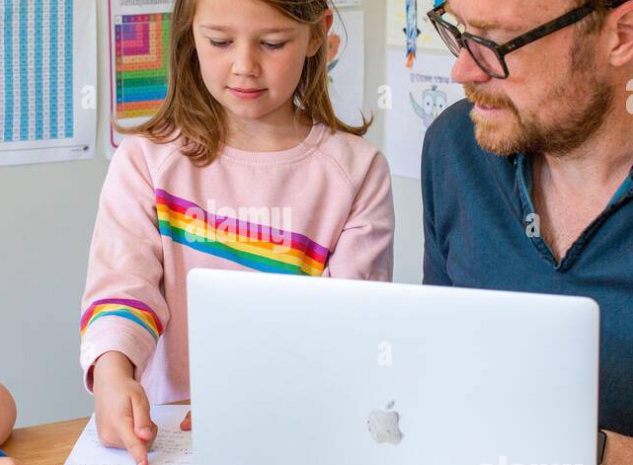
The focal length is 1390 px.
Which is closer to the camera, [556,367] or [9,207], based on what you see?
[556,367]

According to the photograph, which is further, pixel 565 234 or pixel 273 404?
pixel 565 234

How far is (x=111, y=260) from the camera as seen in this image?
1941 mm

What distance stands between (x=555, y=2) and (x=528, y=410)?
627 mm

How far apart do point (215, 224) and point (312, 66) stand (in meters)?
0.28

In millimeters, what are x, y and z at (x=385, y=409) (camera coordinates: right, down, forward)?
(59, 151, 1185)

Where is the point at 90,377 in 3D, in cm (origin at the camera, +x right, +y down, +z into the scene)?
(-29, 19, 175)

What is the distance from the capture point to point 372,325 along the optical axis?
117 cm

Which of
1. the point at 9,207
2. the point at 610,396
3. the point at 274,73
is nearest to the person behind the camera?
the point at 610,396

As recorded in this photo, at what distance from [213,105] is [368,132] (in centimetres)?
132

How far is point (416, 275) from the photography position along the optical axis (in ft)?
10.8

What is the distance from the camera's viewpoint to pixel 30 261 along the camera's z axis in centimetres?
290

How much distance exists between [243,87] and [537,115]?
0.47 metres

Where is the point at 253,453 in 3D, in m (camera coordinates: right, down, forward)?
(-0.06, 0.20, 1.25)

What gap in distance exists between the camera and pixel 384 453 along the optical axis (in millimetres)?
1199

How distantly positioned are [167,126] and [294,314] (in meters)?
0.90

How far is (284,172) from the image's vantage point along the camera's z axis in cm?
204

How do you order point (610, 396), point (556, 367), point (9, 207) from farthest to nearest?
point (9, 207) > point (610, 396) > point (556, 367)

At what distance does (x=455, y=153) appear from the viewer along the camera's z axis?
1.82 metres

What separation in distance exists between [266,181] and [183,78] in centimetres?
20

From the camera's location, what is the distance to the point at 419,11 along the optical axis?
126 inches

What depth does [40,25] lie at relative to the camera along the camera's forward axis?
286 centimetres

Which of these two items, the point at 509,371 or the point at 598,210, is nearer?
the point at 509,371
